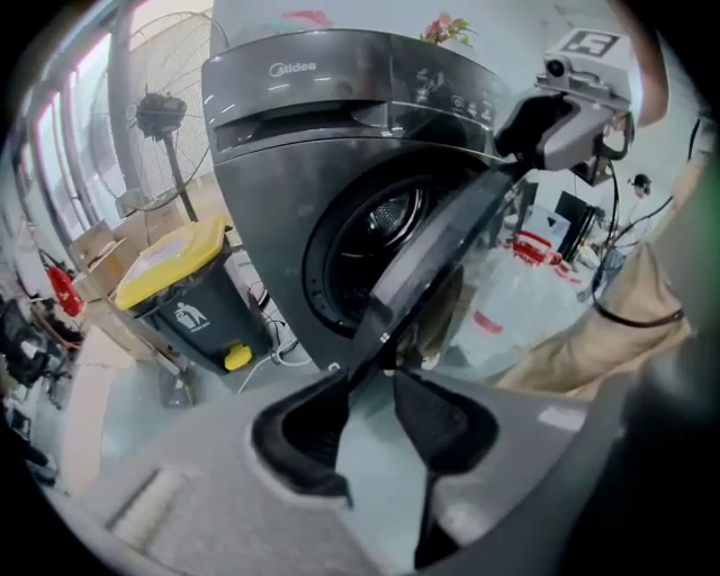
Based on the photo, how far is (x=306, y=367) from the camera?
0.632 meters

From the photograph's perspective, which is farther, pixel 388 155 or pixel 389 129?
pixel 388 155

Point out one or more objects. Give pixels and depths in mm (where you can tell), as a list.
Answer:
- yellow-lidded bin (181,264)
- door (433,248)
- lettering (294,70)
- washing machine (303,147): 145 mm

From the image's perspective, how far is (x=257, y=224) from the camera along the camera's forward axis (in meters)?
0.188

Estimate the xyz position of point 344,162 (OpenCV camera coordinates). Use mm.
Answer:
(-23, -139, 165)

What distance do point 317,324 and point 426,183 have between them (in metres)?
0.332

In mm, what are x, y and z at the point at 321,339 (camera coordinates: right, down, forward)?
(-109, 132, 399)

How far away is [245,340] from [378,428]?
581mm

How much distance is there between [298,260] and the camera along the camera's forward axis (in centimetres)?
24.0

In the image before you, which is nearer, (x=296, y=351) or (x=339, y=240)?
(x=339, y=240)

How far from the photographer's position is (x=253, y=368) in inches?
24.07

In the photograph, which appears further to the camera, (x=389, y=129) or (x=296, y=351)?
(x=296, y=351)

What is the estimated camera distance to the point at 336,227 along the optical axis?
0.227 meters

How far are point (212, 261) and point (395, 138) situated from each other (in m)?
0.484

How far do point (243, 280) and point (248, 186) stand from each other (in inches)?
21.57

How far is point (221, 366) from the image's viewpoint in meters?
0.538

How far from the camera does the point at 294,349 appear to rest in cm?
67.4

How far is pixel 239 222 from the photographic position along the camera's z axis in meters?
0.179
